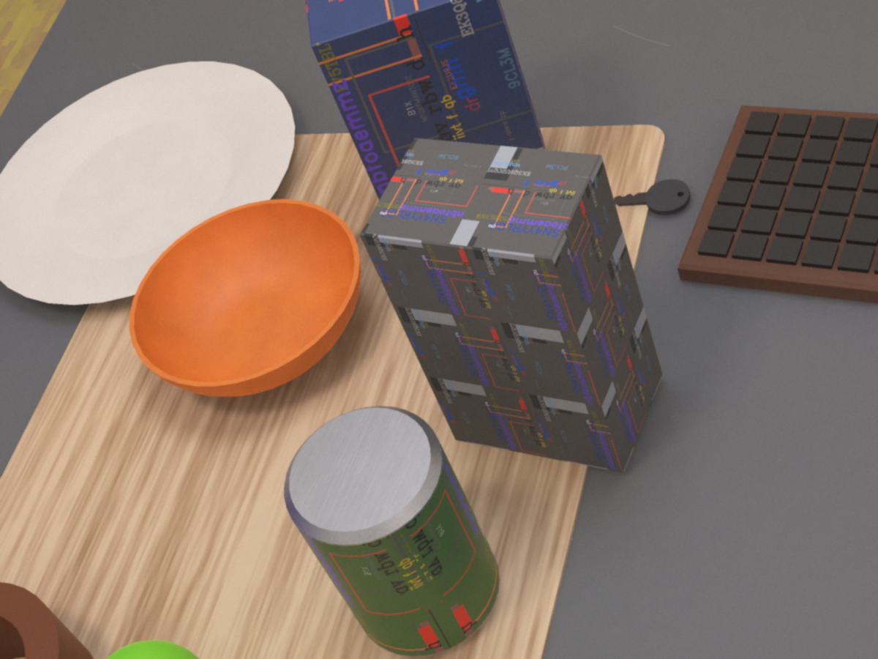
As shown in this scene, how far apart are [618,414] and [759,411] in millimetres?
78

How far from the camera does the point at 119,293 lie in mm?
928

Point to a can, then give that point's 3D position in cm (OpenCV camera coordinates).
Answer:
[393,529], at (-2.0, 8.6, 64.0)

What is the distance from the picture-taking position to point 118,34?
114.9 centimetres

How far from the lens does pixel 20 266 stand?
0.98m

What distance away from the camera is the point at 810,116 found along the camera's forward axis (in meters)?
0.86

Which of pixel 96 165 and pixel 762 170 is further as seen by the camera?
pixel 96 165

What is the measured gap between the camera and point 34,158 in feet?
3.44

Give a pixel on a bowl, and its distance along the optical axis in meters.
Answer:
[247,298], 0.908 meters

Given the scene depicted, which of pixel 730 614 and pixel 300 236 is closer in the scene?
pixel 730 614

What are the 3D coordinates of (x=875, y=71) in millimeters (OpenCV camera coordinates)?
(260, -154, 892)

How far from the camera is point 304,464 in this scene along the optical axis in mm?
672

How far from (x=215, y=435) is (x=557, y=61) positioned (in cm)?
33.9

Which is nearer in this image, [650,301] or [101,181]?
[650,301]

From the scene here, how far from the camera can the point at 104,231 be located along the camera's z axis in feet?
3.25

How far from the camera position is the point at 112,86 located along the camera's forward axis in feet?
3.53

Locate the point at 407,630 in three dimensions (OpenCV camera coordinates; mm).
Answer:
(-14, 140, 696)

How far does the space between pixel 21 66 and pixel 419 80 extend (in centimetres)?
185.1

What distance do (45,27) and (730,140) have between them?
1.93 meters
